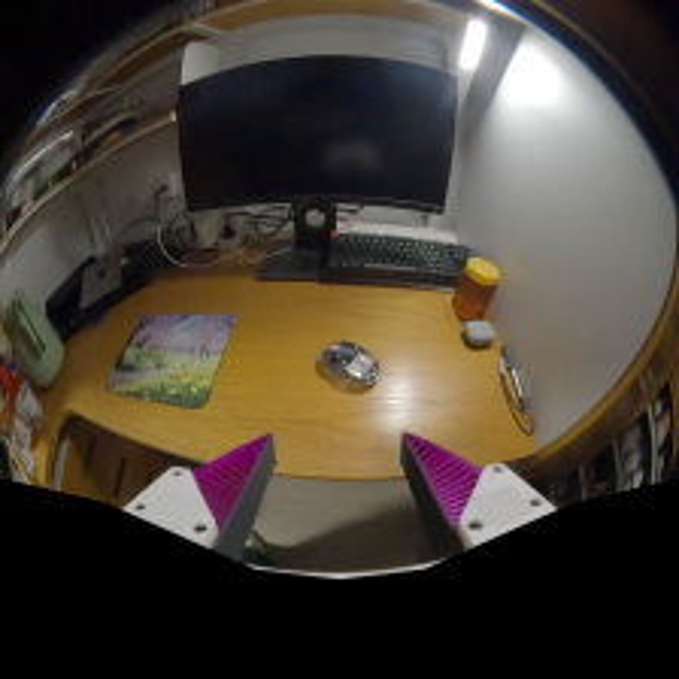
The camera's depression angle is 48 deg.
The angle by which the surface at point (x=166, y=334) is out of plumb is 89 deg.
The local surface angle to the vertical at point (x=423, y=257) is 75 deg.
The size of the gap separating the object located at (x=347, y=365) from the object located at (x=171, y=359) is 17.3 cm.
